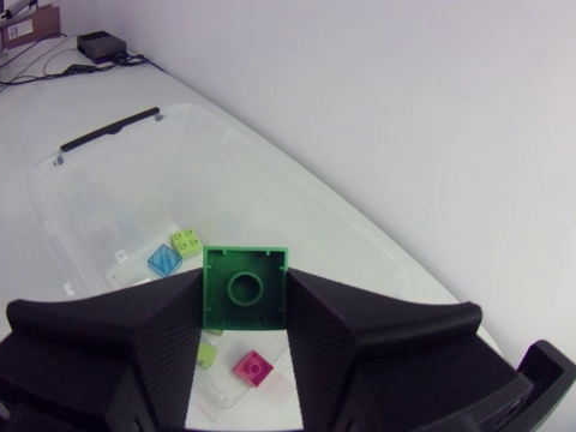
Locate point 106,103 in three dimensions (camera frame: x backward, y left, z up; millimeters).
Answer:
(-488, 412, 259)

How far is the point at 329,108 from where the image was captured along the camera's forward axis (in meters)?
0.465

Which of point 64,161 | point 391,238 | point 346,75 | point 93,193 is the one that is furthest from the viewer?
point 391,238

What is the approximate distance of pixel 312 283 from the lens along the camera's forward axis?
0.262 ft

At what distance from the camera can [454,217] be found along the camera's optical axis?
1.374ft

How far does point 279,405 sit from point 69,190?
1.036ft

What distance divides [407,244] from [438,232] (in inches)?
2.82

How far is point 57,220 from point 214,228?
197 millimetres

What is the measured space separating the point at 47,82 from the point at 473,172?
1036mm

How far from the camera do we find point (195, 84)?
622 millimetres

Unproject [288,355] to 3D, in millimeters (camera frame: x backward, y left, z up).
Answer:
(-304, -6, -171)

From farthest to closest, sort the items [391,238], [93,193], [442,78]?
[391,238] → [442,78] → [93,193]

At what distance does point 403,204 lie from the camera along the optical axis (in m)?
0.471

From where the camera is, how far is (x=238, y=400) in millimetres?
251

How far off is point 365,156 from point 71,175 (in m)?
0.444

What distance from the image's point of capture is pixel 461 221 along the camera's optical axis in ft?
1.356

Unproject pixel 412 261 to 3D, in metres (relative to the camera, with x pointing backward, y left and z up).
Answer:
(-0.481, -0.239, -0.087)

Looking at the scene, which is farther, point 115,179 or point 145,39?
point 145,39

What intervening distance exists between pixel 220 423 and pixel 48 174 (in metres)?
0.298

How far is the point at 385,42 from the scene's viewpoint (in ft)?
1.130

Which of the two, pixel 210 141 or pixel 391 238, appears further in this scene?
pixel 391 238

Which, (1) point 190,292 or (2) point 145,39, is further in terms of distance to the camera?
(2) point 145,39

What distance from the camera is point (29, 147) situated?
1.117 ft
